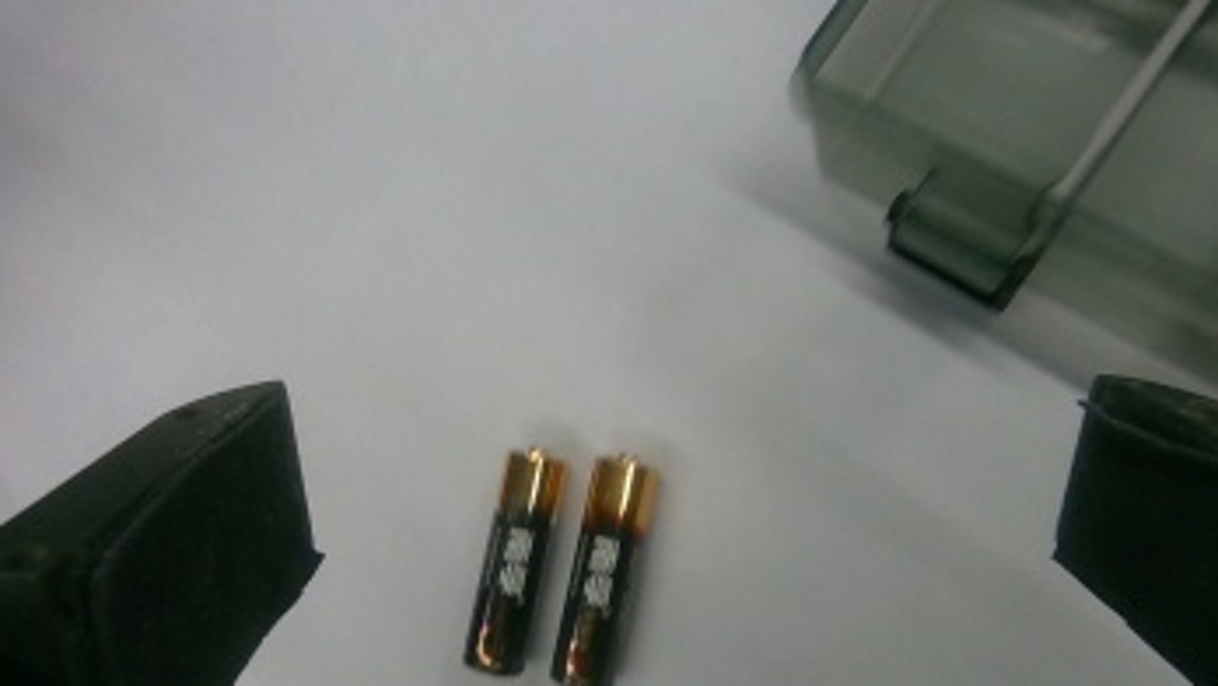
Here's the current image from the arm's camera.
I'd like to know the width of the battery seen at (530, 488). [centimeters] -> 1.2 cm.
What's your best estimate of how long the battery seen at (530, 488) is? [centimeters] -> 4.9 cm.
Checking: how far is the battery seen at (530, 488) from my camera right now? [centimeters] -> 16.9 cm.
